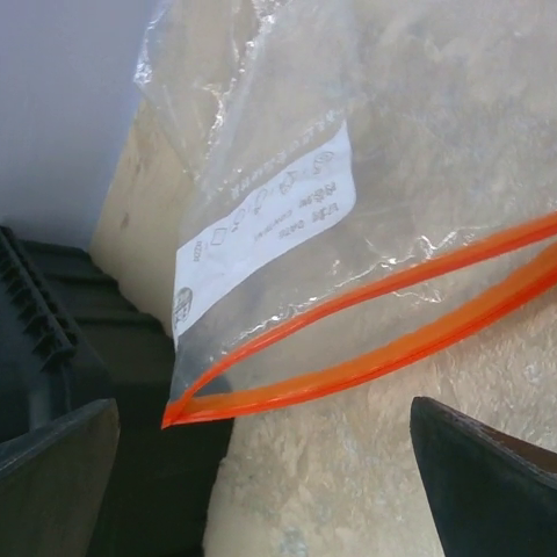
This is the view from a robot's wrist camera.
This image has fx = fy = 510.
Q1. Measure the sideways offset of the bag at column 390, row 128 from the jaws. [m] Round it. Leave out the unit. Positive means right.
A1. 0.06

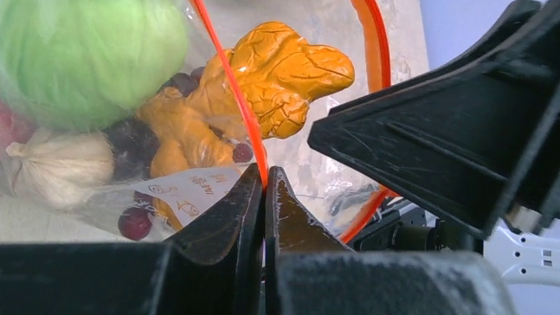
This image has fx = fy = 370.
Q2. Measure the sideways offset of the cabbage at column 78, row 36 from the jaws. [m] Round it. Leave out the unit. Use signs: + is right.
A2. -0.08

